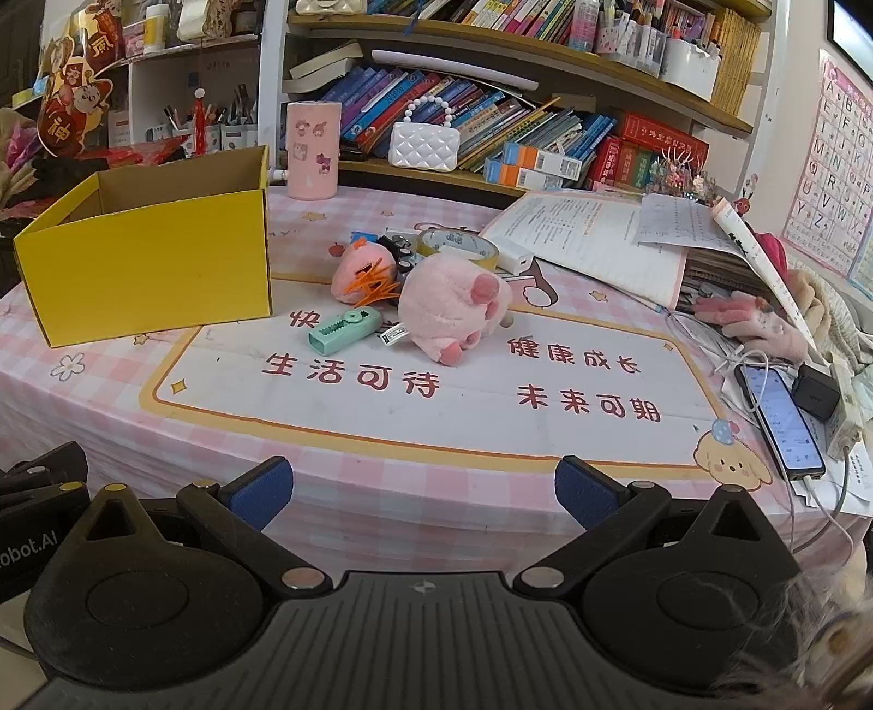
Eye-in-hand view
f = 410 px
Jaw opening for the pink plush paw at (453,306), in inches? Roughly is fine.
Looks like 3 inches.
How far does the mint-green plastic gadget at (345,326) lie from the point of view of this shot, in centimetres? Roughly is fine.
The mint-green plastic gadget at (345,326) sits about 33 centimetres away.
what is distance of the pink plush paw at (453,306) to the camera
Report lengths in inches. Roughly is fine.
Around 12 inches.
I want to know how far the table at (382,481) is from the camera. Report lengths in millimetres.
242 millimetres from the camera.
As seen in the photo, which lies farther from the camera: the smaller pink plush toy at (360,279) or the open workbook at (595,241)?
I think the open workbook.
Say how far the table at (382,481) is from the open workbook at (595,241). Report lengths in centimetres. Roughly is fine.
That's roughly 46 centimetres.
